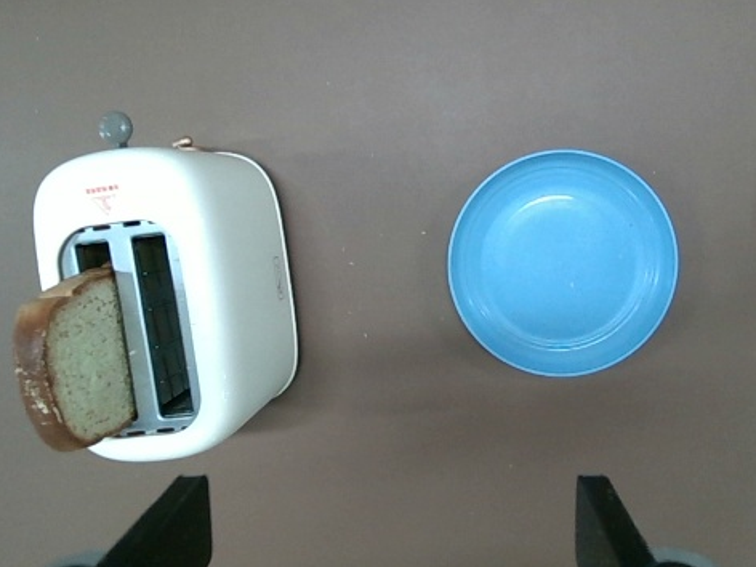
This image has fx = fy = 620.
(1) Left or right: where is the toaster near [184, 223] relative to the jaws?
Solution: Left, I think.
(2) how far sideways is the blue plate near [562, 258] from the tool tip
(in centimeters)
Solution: 12 cm right to line up with the blue plate near [562, 258].
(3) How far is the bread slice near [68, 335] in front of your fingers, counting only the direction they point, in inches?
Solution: Approximately 8 in.
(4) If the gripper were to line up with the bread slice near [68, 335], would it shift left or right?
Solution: Confirmed: left.
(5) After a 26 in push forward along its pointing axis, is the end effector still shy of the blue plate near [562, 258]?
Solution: No.
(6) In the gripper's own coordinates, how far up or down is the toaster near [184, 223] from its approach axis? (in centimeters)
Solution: The gripper's vertical error to the toaster near [184, 223], expressed in its own frame, is 6 cm up.
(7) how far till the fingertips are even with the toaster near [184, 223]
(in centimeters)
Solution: 26 cm from the fingertips.
